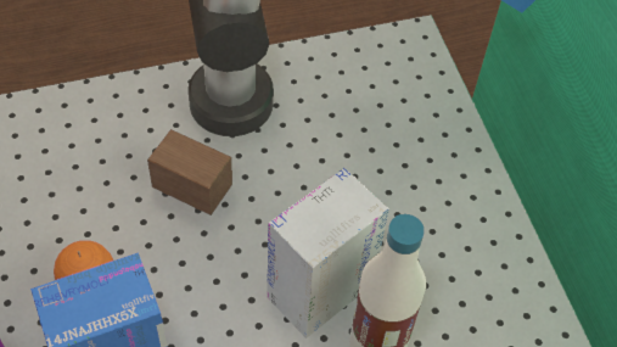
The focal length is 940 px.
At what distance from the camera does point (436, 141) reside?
1.132 metres

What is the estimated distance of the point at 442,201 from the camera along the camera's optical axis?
3.557ft

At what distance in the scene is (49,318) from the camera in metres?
0.799

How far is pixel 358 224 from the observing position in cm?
88.1

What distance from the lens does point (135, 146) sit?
1.109 meters

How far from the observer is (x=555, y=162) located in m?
1.226

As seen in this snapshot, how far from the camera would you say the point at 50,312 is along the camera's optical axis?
2.631 feet

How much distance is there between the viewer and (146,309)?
807 millimetres

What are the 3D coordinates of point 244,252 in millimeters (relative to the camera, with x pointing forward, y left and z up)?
(1036, 71, -87)
